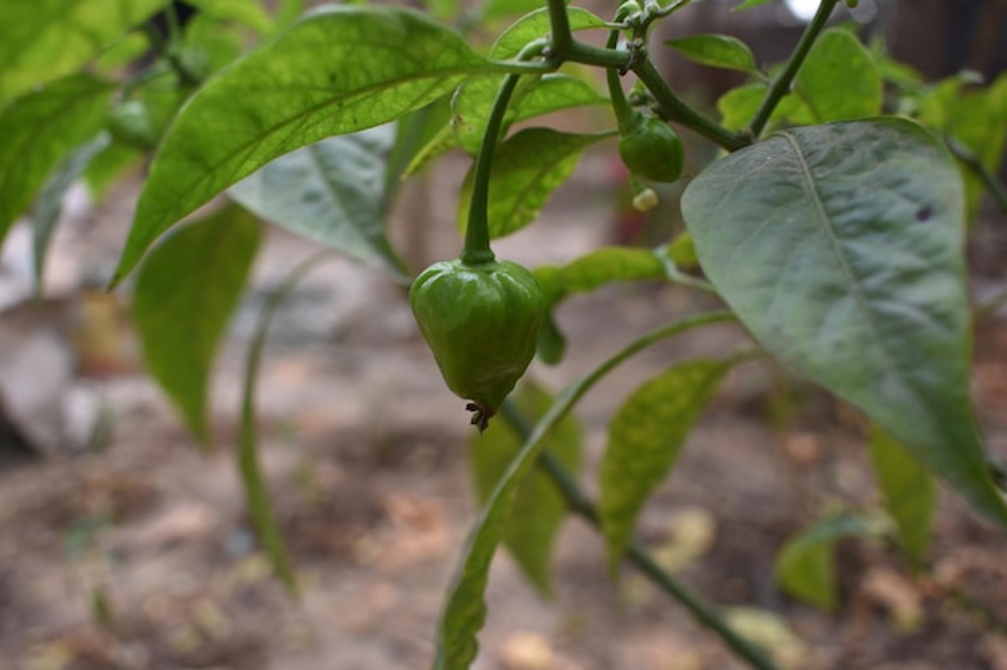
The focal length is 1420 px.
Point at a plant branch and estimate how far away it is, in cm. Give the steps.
Location: (684, 110)
Edge pixels: (632, 68), (735, 150)
Size in the image = √((735 − 632)² + (150 − 68)²) = 132 px
Real size ≈ 2.6 cm
Depth = focal length × real size / size in the image = 1420 × 2.6 / 132 = 28.0 cm
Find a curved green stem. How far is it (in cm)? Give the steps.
Location: (481, 180)
Edge pixels: (470, 264), (505, 76)
Size in the image = √((505 − 470)² + (264 − 76)²) = 191 px
Real size ≈ 3.7 cm
Depth = focal length × real size / size in the image = 1420 × 3.7 / 191 = 27.5 cm
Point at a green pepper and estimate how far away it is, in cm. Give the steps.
Location: (480, 328)
Edge pixels: (468, 264), (485, 428)
Size in the image = √((485 − 468)² + (428 − 264)²) = 165 px
Real size ≈ 3.1 cm
Depth = focal length × real size / size in the image = 1420 × 3.1 / 165 = 26.7 cm
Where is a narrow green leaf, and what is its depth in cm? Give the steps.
Location: (296, 105)
Edge pixels: (113, 278), (438, 24)
Size in the image = √((438 − 113)² + (278 − 24)²) = 412 px
Real size ≈ 7.3 cm
Depth = focal length × real size / size in the image = 1420 × 7.3 / 412 = 25.2 cm
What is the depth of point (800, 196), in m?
0.248
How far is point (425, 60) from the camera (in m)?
0.254
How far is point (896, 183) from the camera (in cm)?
24.1
